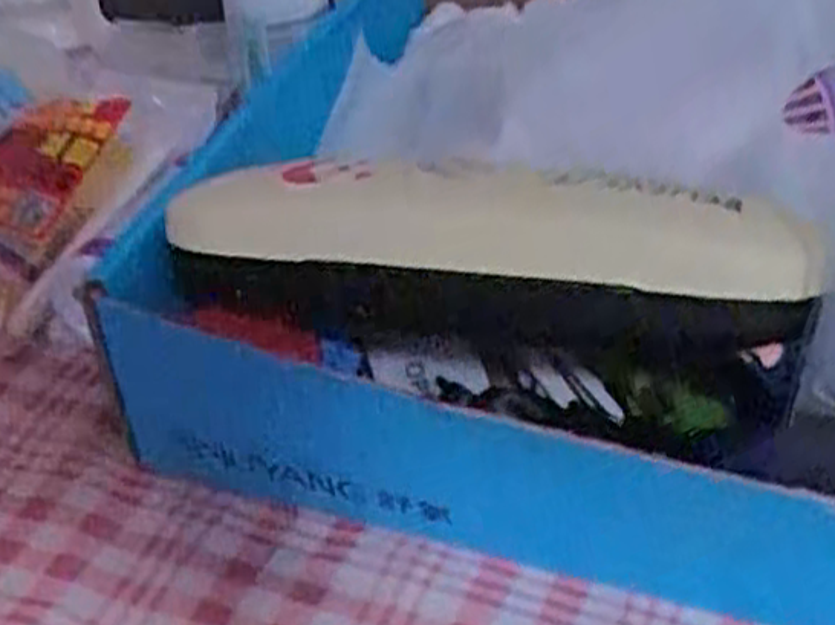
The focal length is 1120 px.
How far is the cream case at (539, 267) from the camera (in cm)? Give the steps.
Edge pixels: (165, 226), (829, 284)
Actual span ~ 14.7 cm
Span in pixels = sqrt((829 - 165)**2 + (284 - 226)**2) = 667 px
Distance from the camera = focal length * actual span / span in pixels = 1120 * 14.7 / 667 = 24.7 cm
